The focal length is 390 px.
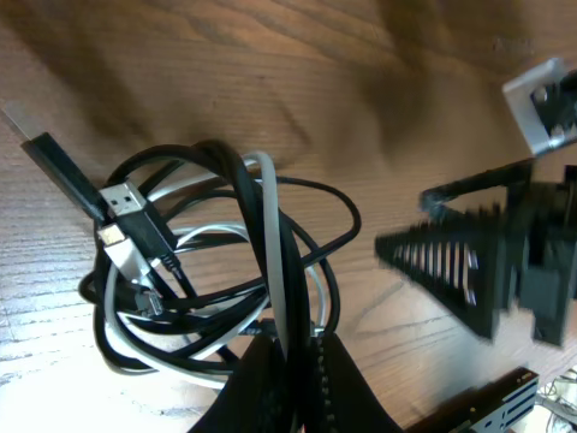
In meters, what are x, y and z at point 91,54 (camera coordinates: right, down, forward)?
(-0.103, -0.085, 0.206)

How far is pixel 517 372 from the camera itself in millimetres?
564

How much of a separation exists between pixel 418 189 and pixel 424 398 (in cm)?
24.7

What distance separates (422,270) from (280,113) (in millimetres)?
141

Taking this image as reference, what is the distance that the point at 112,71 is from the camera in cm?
21.2

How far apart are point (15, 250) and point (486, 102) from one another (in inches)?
16.59

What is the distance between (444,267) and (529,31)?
36.2 centimetres

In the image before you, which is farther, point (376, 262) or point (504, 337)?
point (504, 337)

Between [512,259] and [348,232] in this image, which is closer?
[512,259]

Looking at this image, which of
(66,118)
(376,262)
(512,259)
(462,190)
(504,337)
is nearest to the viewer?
(512,259)

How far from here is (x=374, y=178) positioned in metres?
0.33

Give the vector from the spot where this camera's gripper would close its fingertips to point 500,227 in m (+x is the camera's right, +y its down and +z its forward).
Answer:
(0.096, -0.029, 0.081)

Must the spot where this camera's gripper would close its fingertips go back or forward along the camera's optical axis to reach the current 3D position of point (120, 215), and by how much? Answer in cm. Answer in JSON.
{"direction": "forward", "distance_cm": 6.1}

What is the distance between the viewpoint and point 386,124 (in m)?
0.33

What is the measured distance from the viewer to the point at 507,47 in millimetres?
402

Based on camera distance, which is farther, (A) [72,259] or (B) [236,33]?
(B) [236,33]

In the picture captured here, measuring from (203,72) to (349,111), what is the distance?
4.70 inches

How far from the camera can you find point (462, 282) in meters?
0.20

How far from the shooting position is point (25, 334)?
21.4 centimetres

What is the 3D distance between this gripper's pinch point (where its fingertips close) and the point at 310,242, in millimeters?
197

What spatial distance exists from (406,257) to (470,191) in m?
0.09

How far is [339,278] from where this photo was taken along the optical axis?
0.33 meters

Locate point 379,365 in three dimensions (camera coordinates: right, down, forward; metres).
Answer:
(0.090, 0.147, 0.384)

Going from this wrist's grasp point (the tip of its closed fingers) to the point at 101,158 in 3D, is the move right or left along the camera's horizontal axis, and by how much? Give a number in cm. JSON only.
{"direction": "left", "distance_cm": 10.5}

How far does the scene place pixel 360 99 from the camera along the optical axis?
30.8cm

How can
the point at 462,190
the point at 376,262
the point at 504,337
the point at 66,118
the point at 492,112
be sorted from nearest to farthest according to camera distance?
the point at 66,118 < the point at 462,190 < the point at 376,262 < the point at 492,112 < the point at 504,337

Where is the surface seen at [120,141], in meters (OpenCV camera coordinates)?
(-0.094, -0.042, 0.221)
